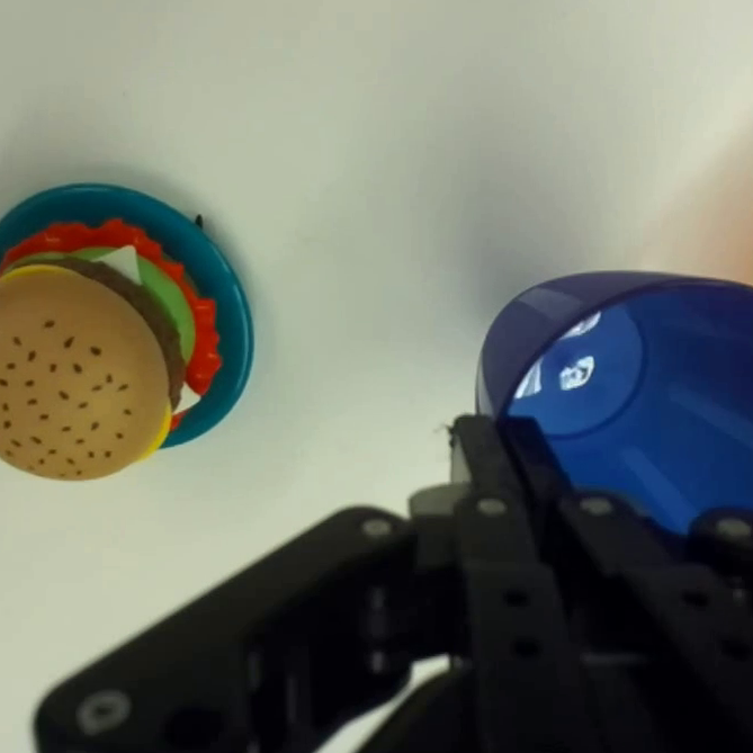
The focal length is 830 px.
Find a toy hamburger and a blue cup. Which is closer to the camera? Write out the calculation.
Toy hamburger: pixel (83, 359), depth ≈ 22.8 cm
Blue cup: pixel (734, 432), depth ≈ 19.0 cm
Compare the depths: 19.0 < 22.8
Answer: blue cup
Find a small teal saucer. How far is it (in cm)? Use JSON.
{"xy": [89, 204], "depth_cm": 26.3}
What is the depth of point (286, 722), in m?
0.103
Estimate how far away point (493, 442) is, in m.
0.154
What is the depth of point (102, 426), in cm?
23.7
